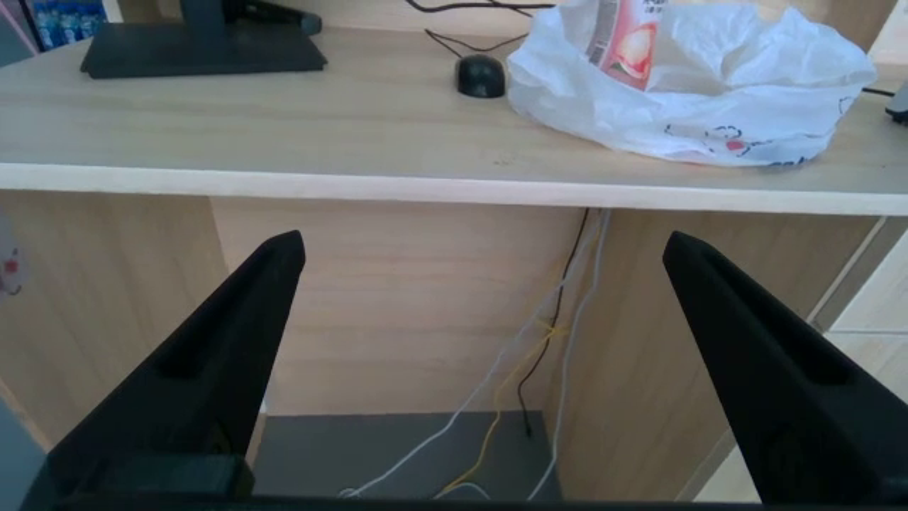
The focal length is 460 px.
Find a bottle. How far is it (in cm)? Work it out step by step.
Pixel: (622, 43)
Edge pixels: (593, 31), (653, 44)
Apparent size = √((653 - 593)² + (44 - 31)²) = 61 px
Actual size ≈ 5.6 cm
Distance from the camera = focal length · actual size / apparent size = 460 · 5.6 / 61 = 42.2 cm
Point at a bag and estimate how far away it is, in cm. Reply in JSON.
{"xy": [776, 64], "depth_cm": 45.2}
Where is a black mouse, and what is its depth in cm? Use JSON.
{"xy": [480, 70], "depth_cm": 48.7}
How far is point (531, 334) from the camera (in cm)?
109.9
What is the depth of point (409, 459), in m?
1.154
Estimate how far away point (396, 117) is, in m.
0.424
